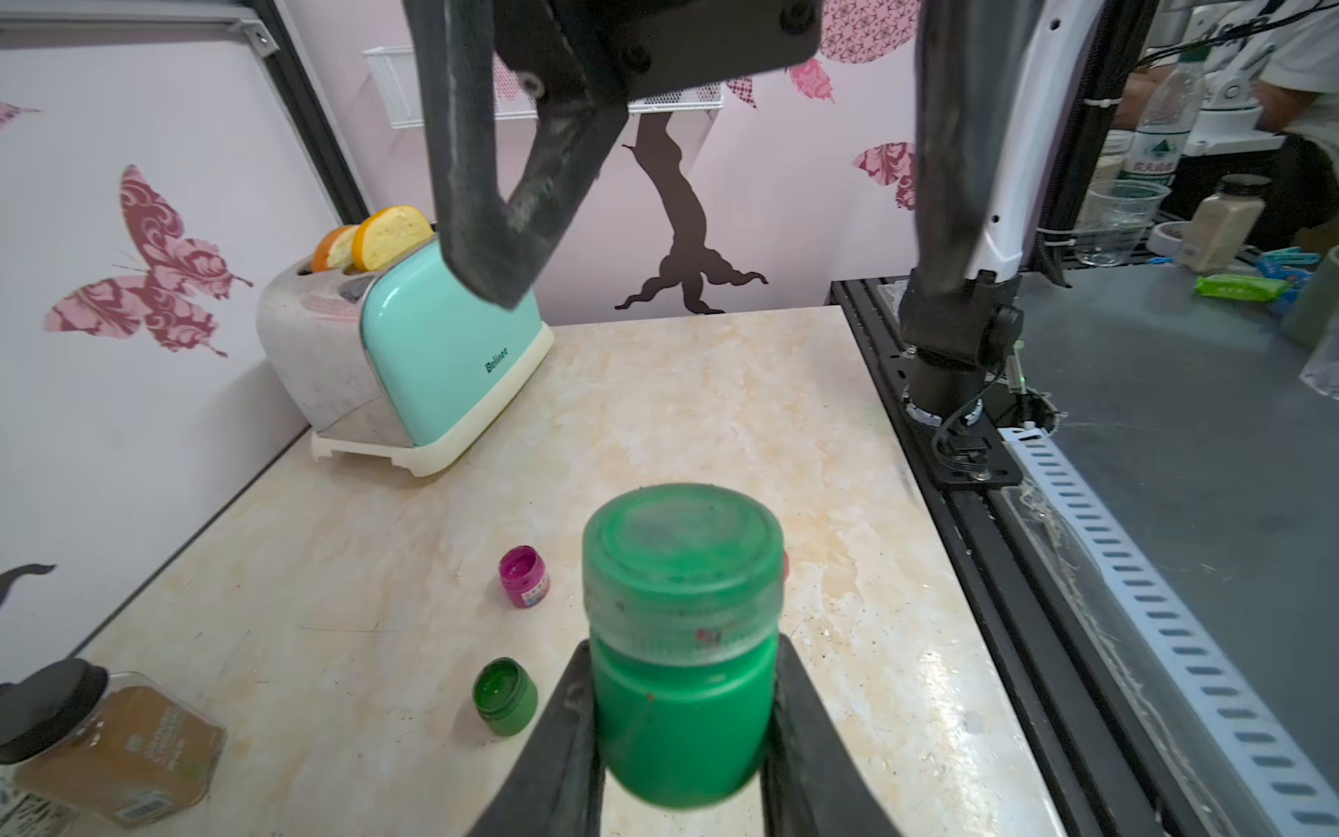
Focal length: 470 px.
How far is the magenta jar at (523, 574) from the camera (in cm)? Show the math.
Actual span ≈ 4.4 cm
Endpoints: (511, 550), (538, 603)
Apparent span = √((538 - 511)² + (603 - 550)²) = 59 px
Distance from the camera = focal length × actual span / apparent span = 470 × 4.4 / 59 = 35.1 cm
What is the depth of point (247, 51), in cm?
59.1
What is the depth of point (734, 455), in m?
0.476
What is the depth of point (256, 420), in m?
0.584
